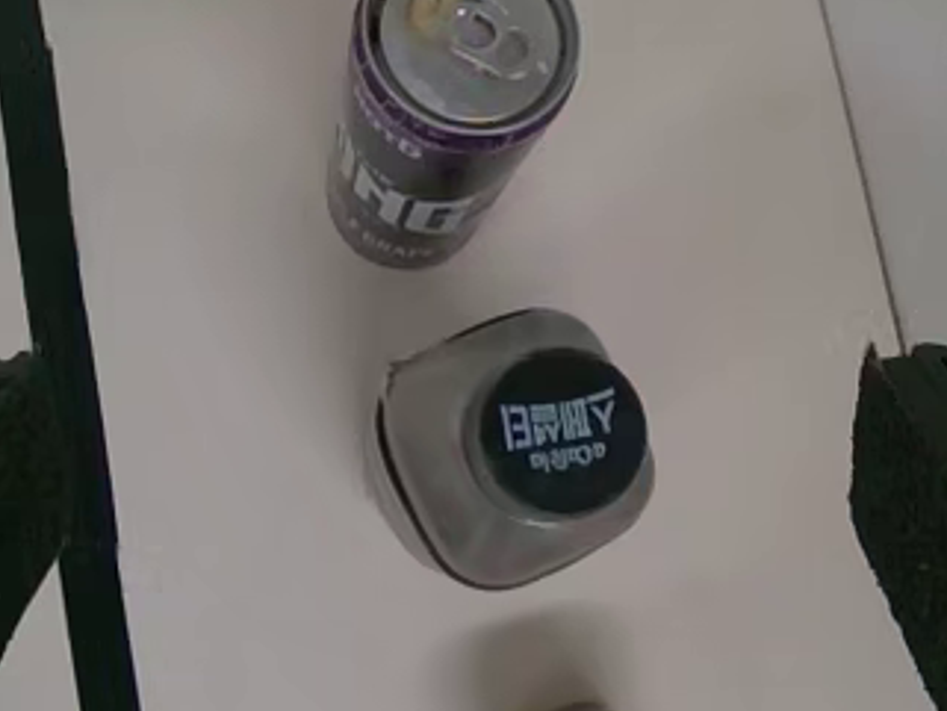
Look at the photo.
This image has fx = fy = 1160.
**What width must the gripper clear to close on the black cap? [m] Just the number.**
0.038

